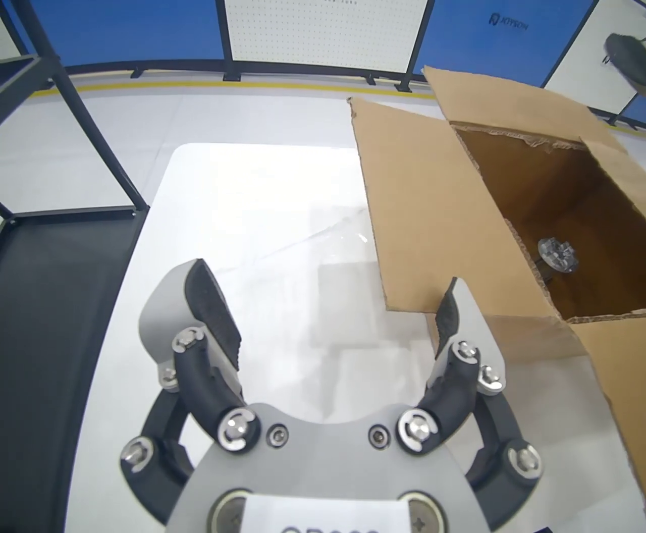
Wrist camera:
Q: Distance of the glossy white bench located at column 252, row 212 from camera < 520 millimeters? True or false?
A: true
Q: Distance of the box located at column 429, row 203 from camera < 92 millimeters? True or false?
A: false
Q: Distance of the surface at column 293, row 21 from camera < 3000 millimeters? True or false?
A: true
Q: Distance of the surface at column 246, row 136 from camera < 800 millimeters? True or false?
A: false
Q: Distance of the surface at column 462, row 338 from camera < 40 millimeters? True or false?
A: false
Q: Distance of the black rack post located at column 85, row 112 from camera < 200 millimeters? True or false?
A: false
